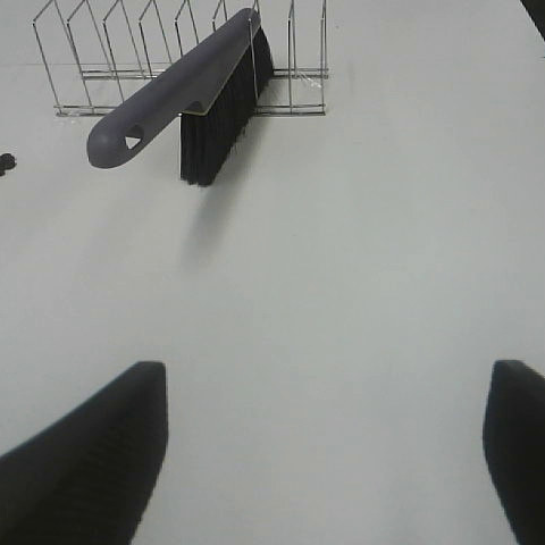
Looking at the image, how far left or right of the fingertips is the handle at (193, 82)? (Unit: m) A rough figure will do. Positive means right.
-0.10
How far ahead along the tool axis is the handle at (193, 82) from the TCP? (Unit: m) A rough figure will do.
0.39
